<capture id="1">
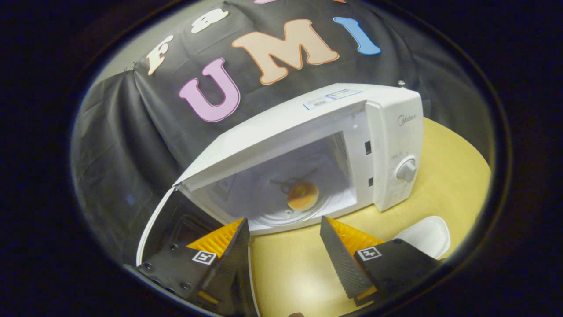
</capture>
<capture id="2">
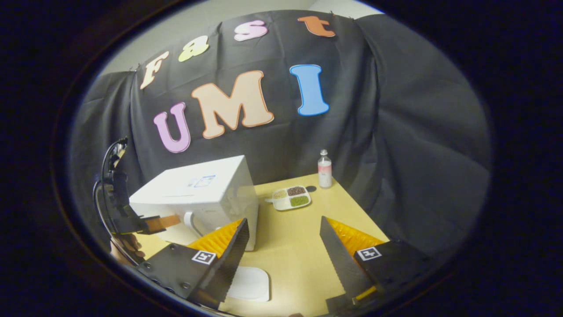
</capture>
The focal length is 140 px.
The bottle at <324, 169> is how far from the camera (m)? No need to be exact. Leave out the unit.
0.57

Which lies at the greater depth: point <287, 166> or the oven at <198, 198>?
point <287, 166>

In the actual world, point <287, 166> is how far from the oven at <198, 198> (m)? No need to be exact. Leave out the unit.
0.52

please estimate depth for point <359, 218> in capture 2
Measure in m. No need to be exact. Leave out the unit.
0.39

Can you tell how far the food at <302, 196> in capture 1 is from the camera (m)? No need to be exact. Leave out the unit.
0.33

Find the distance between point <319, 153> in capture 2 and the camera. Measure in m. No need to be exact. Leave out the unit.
0.71

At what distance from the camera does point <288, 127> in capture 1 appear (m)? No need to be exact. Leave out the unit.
0.16

